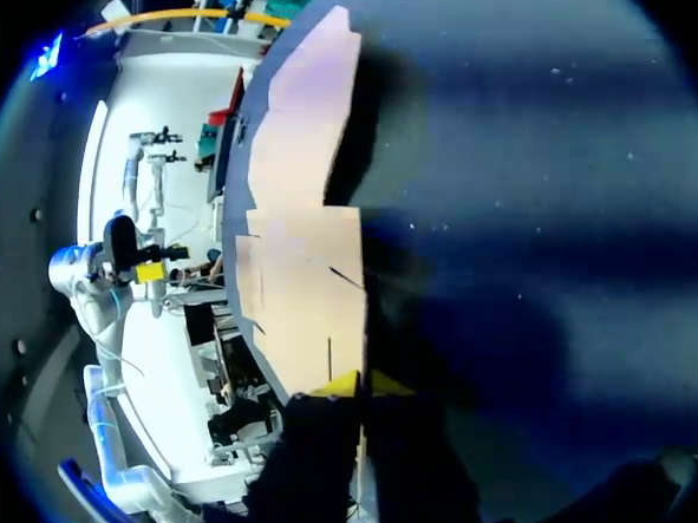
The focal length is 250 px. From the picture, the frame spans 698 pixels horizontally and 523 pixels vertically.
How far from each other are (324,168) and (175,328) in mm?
3400

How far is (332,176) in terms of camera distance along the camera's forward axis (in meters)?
0.174

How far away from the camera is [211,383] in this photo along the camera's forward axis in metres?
2.554

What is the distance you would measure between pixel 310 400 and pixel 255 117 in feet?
1.657

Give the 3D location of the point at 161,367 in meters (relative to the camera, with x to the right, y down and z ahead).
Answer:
(-2.589, 1.385, 2.417)

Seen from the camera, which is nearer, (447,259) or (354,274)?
(447,259)

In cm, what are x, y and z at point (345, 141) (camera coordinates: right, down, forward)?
(-0.3, -8.5, 16.0)

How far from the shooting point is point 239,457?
9.255ft

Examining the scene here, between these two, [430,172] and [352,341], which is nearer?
[430,172]

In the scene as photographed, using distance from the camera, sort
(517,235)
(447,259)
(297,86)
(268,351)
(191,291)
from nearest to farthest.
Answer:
(517,235) < (447,259) < (297,86) < (268,351) < (191,291)

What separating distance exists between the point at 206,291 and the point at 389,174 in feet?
6.574

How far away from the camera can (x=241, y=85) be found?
3.311ft

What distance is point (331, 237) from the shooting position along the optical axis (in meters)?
0.169

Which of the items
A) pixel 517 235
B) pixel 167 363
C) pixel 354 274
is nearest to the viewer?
pixel 517 235

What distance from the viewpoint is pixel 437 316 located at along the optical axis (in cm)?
10.4

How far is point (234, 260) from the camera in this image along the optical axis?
519 mm

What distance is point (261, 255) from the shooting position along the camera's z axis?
0.307m

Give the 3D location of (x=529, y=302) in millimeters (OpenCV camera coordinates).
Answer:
(64, 14, 70)

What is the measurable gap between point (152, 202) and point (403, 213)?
2489 mm

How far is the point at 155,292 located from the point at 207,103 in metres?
2.499

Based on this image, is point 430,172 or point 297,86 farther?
point 297,86

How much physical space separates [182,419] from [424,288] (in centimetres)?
432.4

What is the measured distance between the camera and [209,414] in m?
2.857
